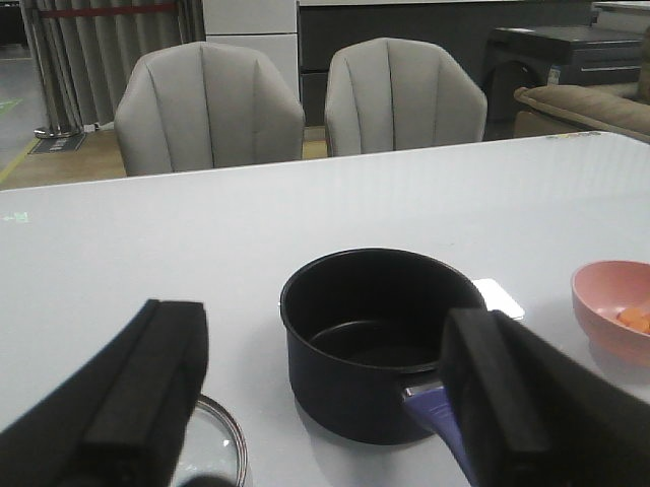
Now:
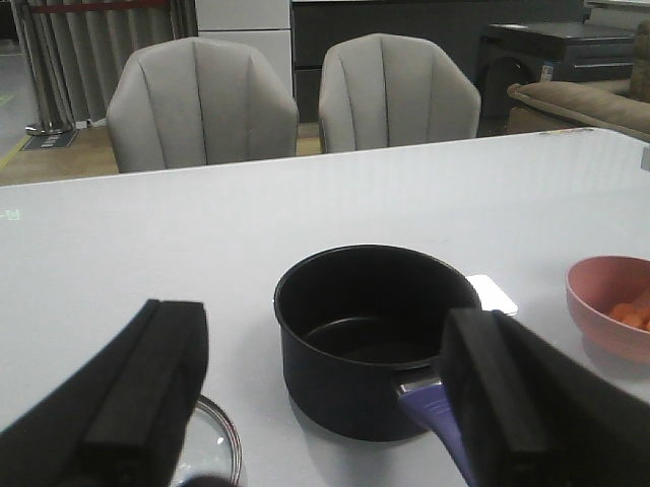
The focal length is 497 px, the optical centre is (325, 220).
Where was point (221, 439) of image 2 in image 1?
[227, 442]
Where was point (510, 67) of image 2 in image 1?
[516, 71]
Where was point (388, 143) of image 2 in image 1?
[394, 147]
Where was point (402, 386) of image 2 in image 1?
[407, 389]
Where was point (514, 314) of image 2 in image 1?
[521, 318]
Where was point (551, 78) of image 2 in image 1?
[558, 82]
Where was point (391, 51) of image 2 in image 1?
[397, 55]
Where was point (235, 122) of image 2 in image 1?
[241, 125]
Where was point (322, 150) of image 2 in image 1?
[328, 154]
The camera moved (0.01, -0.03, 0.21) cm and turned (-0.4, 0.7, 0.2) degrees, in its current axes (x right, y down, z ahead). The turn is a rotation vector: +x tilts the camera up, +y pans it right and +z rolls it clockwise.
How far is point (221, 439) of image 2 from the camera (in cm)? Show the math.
Match in image 1: (227, 442)
Lens distortion: small
Without the rotation = (227, 442) rotated by (0.4, -0.7, -0.2) degrees = (222, 439)
Disparity in x = 222 − 221 = 1 px, too small to triangulate
Estimated depth ≈ 39.3 cm
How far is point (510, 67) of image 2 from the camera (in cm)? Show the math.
Match in image 1: (516, 71)
Lens distortion: small
Without the rotation = (516, 71) rotated by (0.4, -0.7, -0.2) degrees = (509, 67)
Disparity in x = 509 − 510 = -1 px, too small to triangulate
Estimated depth ≈ 220.1 cm
